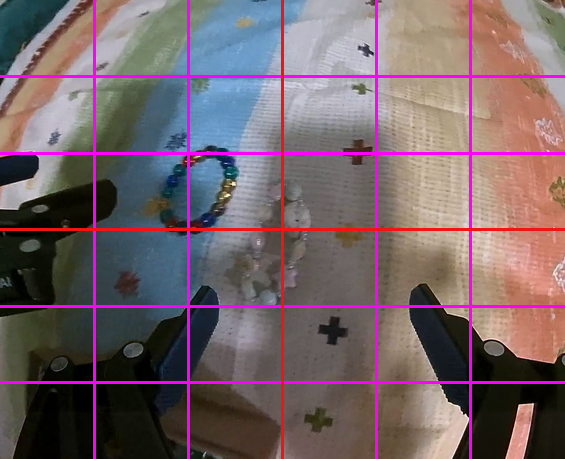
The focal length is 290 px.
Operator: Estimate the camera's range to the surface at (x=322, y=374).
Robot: 0.149 m
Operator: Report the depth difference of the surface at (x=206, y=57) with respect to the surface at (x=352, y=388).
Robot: 0.106 m
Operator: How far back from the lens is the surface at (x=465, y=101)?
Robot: 0.194 m
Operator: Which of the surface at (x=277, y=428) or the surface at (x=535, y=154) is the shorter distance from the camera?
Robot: The surface at (x=277, y=428)
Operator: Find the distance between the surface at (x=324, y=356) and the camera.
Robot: 0.152 m
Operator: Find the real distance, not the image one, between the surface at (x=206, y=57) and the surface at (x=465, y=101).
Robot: 0.247 m
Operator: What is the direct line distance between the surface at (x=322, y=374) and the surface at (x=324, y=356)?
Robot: 0.011 m
